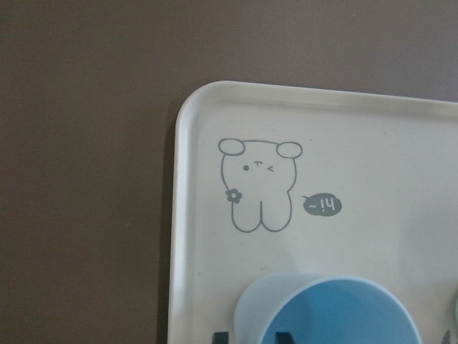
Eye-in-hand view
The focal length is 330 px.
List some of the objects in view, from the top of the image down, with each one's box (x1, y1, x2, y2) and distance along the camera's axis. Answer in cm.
white tray: [168, 82, 458, 344]; 22.8 cm
light blue cup: [234, 273, 422, 344]; 17.8 cm

